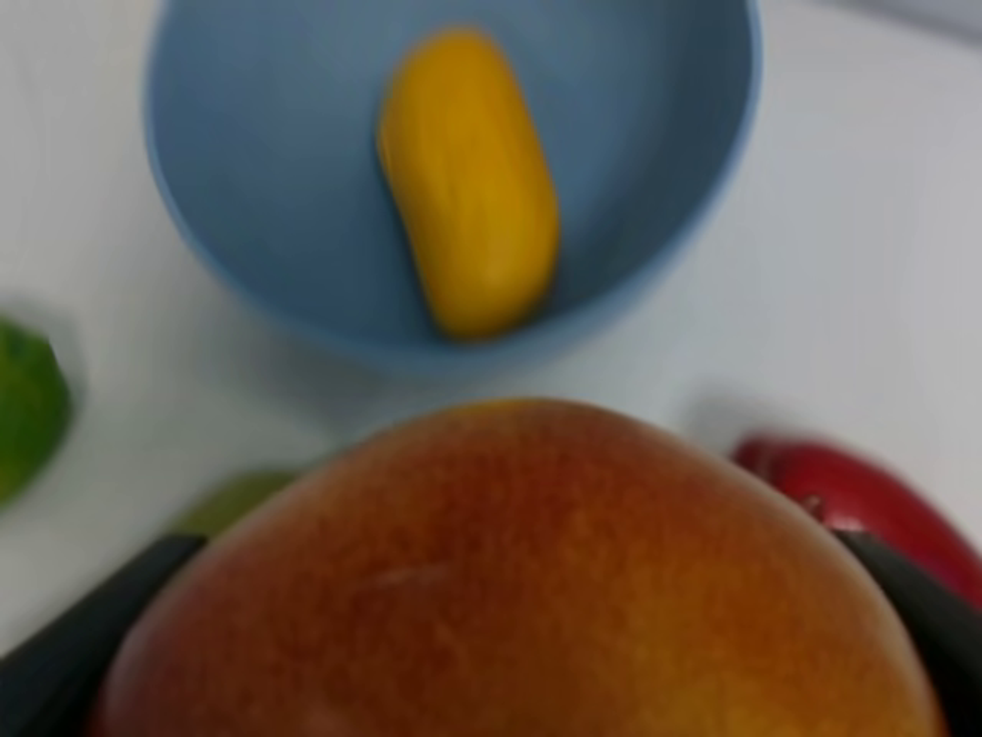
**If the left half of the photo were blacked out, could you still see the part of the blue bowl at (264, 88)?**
no

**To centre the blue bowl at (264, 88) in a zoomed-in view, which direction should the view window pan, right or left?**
left

